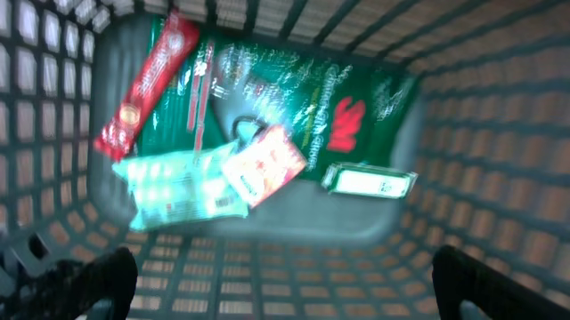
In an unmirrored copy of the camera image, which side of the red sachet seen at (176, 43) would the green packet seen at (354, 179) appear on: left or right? right
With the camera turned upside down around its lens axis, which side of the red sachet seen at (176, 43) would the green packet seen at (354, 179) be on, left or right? left
